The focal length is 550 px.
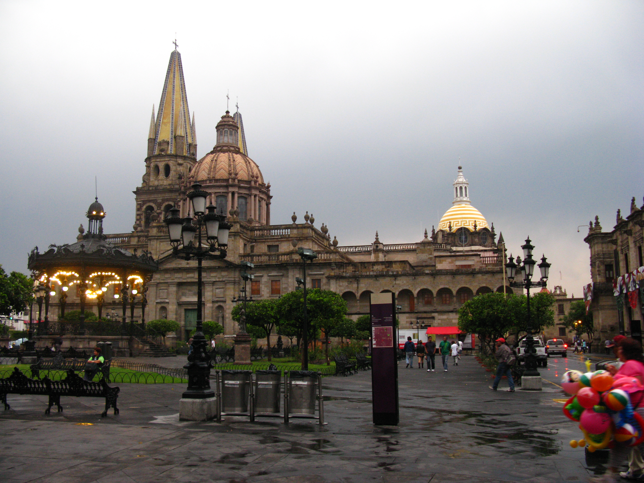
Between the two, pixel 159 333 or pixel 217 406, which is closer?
pixel 217 406

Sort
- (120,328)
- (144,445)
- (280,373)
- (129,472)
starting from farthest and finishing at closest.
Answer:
1. (120,328)
2. (280,373)
3. (144,445)
4. (129,472)

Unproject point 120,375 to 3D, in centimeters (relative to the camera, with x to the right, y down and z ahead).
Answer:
(-697, 464, 1902)

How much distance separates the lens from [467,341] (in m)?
48.0

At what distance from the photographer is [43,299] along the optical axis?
4812 centimetres

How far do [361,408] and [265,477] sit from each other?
6.09 meters

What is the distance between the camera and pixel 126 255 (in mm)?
28656

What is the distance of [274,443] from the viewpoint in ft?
27.8

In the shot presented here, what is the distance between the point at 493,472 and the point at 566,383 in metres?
1.58

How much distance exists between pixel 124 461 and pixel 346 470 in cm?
297

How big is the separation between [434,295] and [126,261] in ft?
92.7

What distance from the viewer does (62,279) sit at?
3030 cm

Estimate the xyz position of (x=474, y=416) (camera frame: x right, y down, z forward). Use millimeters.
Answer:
(3105, 3575, 11242)

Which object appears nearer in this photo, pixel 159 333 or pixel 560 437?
pixel 560 437

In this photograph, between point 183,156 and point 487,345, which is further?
point 183,156

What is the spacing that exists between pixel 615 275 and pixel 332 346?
27607mm

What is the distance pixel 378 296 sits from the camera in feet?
33.0

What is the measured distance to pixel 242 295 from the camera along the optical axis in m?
51.4

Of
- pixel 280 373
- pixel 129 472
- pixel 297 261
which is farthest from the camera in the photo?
pixel 297 261

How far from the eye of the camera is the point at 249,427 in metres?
9.81

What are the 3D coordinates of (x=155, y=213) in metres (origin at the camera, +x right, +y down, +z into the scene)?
(-17.87, -2.98, 59.06)

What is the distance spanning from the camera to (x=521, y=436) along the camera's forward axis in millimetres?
9055

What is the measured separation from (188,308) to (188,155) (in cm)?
2398
